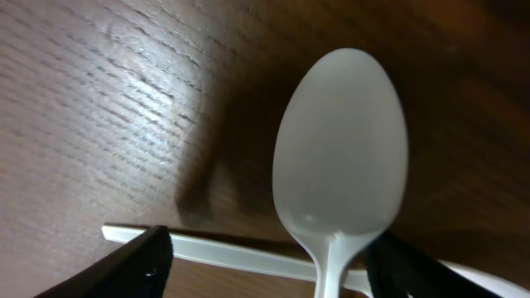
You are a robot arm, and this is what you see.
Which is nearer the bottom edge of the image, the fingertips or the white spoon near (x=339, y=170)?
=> the fingertips
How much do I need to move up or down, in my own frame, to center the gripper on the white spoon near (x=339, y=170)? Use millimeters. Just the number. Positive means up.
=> +35
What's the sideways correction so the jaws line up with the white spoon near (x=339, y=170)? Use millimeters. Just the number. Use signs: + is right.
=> +21
